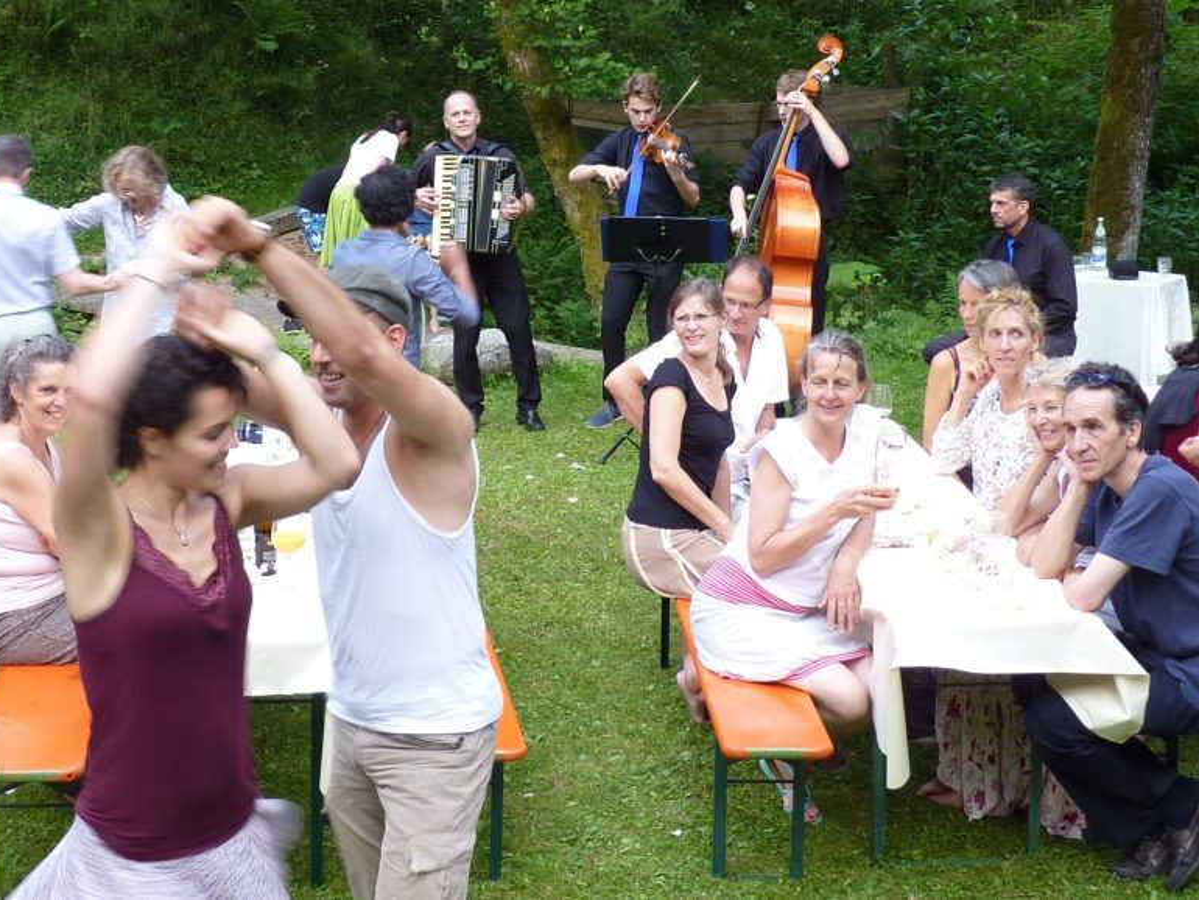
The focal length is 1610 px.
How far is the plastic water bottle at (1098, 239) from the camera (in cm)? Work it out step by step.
Edges: (1099, 216), (1099, 268)
Actual size ≈ 31.0 cm
Apparent size = 268 - 216 = 52 px
Distance from the camera = focal length * actual size / apparent size = 1610 * 31.0 / 52 = 959.8 cm
